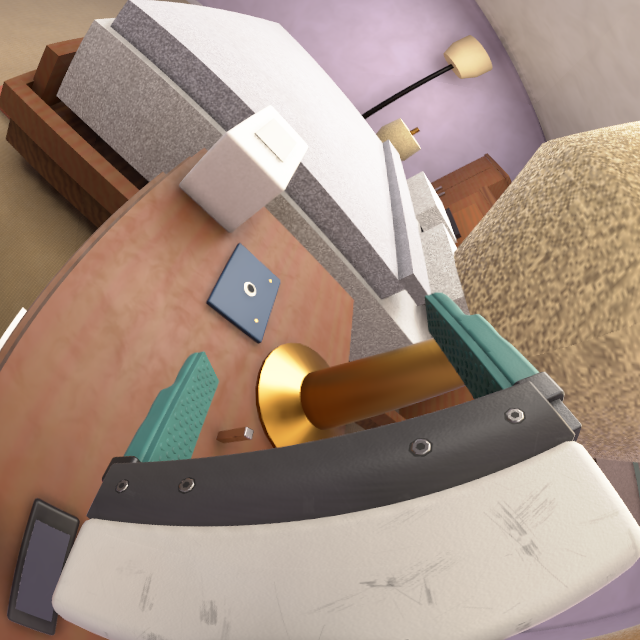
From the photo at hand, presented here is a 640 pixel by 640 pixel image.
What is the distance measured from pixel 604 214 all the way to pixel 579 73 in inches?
116.32

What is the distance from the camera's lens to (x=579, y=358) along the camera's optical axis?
0.590 feet

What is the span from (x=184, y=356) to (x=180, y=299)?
3.20 inches

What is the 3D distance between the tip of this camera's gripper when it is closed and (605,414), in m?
0.238

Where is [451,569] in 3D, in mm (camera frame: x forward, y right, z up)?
(32, 18, -35)

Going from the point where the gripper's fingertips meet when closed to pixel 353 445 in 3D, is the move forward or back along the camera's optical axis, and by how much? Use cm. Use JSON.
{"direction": "back", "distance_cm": 9.2}

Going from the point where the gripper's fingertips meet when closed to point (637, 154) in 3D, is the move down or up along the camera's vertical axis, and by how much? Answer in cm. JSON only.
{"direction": "up", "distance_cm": 14.3}

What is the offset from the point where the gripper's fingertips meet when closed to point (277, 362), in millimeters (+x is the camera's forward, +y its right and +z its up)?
(343, -65, -57)

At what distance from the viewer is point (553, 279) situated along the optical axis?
0.638ft

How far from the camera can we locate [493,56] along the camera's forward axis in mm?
2430

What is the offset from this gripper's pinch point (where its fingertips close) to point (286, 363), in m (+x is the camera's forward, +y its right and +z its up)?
(0.351, -0.052, -0.059)

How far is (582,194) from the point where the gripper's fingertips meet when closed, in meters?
0.231

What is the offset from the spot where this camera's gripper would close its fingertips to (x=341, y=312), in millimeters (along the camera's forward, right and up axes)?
(595, 53, 28)

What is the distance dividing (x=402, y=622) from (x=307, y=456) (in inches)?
1.51

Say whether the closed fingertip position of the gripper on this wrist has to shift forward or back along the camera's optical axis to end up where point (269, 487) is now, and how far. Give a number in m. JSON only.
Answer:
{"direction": "back", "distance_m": 0.097}

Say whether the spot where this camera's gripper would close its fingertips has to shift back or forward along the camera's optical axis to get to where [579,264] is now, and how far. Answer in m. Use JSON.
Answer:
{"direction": "forward", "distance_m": 0.022}

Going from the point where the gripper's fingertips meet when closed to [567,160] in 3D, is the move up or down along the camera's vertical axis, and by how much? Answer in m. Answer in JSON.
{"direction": "up", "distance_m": 0.147}

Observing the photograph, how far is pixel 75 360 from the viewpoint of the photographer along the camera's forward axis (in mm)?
264

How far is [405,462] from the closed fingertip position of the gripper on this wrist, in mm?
102

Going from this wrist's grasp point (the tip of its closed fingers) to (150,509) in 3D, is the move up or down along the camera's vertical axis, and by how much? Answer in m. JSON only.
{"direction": "down", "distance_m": 0.031}
